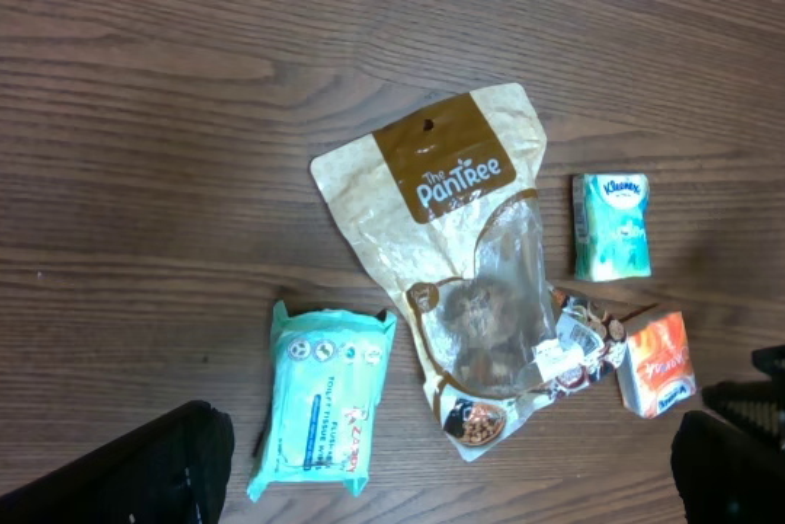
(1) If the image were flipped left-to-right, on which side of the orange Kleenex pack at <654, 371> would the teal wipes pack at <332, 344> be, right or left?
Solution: right
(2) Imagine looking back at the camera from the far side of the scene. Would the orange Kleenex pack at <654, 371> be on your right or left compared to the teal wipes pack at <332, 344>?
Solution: left
